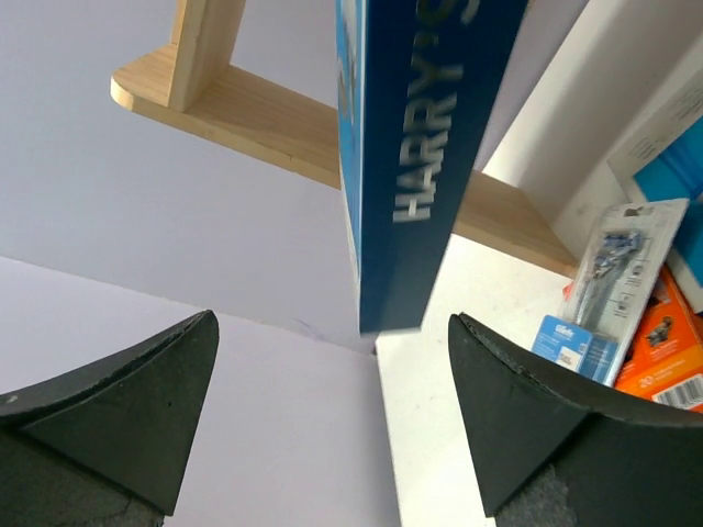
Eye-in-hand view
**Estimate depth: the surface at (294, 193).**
Around 726 mm.

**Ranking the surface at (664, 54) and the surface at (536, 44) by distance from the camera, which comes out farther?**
I think the surface at (536, 44).

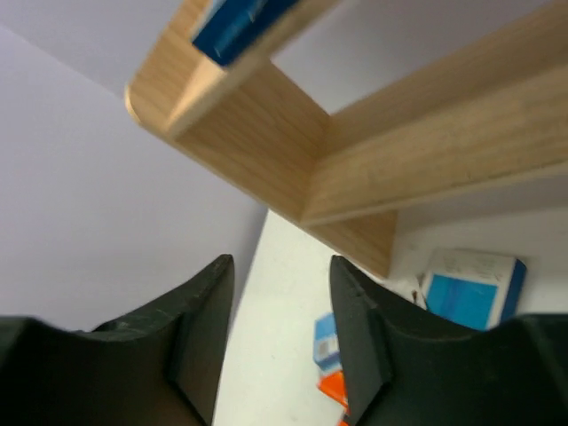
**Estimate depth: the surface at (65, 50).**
Around 752 mm.

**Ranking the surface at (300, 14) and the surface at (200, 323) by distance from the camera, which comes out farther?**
I think the surface at (300, 14).

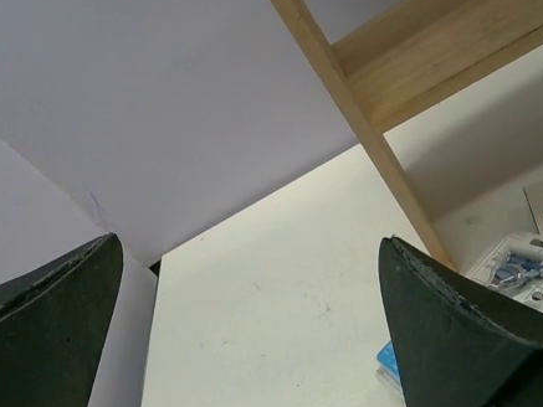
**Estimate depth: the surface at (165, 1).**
Around 628 mm.

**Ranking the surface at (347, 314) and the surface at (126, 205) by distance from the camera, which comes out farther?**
I think the surface at (126, 205).

